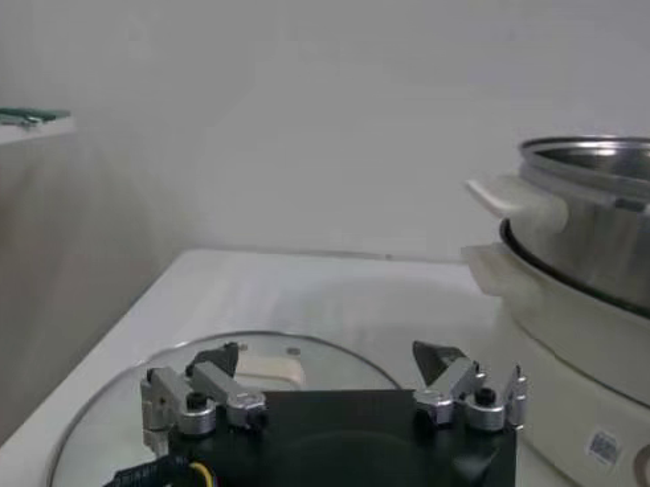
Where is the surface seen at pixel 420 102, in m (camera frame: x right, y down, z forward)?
(0.132, -0.197, 0.616)

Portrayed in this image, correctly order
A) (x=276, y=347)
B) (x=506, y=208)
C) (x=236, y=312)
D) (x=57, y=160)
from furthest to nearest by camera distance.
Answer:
(x=57, y=160)
(x=236, y=312)
(x=276, y=347)
(x=506, y=208)

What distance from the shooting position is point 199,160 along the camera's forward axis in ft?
2.173

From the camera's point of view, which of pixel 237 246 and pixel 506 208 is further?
pixel 237 246

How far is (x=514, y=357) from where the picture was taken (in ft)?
1.135

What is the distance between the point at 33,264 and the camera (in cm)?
74.0

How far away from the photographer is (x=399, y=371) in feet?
1.415

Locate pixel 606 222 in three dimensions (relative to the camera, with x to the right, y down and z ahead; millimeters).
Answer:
(162, -12, 256)

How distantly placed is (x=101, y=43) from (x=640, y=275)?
2.260 ft

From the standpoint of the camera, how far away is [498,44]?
585mm

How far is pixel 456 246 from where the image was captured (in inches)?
27.08

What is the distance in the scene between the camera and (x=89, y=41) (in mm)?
611

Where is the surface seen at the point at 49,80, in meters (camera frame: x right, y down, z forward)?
(-0.415, -0.246, 0.632)

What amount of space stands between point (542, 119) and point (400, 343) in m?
0.383

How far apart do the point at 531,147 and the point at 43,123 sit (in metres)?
0.512

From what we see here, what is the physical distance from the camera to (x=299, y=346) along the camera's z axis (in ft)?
1.476

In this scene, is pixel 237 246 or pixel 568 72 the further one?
pixel 237 246

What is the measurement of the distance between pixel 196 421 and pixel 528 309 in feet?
0.831

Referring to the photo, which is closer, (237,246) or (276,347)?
(276,347)

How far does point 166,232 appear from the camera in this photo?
2.316 feet

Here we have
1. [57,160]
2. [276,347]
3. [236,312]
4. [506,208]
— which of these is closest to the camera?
[506,208]

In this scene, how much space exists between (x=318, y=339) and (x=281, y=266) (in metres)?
0.206

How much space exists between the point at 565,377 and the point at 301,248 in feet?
1.505
